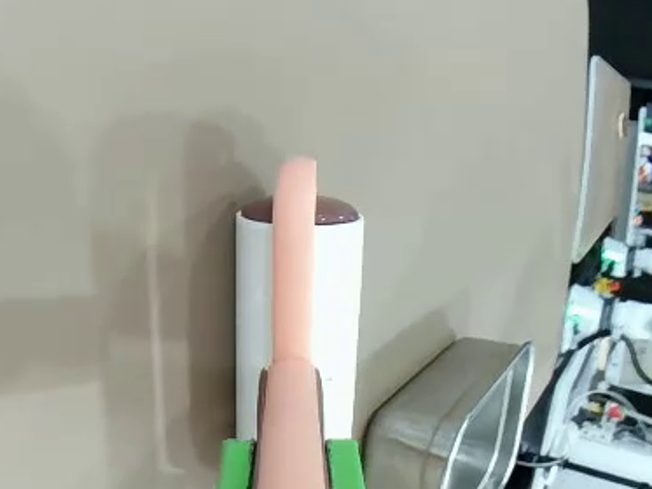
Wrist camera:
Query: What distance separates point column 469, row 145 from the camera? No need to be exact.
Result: Around 0.43 m
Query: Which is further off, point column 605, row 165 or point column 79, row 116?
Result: Point column 605, row 165
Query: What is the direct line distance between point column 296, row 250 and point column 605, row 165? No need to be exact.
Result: Around 2.04 m
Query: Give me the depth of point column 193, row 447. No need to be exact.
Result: Around 0.22 m
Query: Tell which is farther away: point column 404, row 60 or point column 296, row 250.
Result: Point column 404, row 60
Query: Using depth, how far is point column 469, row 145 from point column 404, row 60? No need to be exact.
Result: Around 0.12 m
